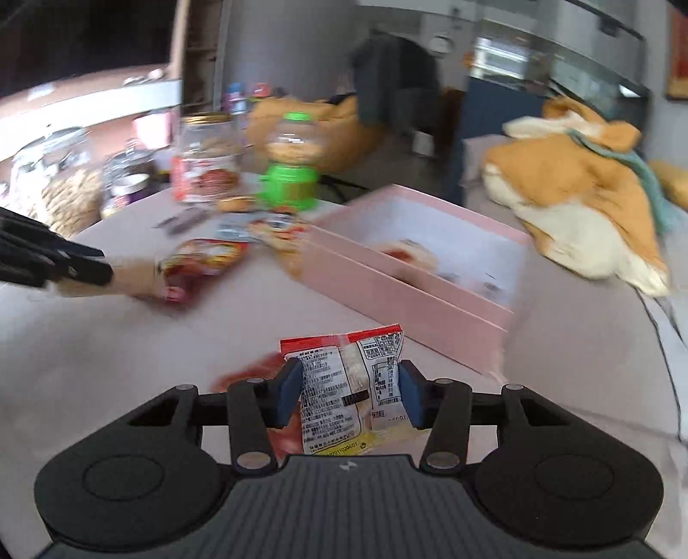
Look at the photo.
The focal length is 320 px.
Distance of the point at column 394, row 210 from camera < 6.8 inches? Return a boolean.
False

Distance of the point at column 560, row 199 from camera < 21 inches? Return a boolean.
False

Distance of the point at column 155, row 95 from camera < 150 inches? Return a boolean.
True

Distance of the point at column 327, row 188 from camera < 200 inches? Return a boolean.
True

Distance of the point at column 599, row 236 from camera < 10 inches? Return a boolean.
False

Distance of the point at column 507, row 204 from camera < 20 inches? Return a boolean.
False

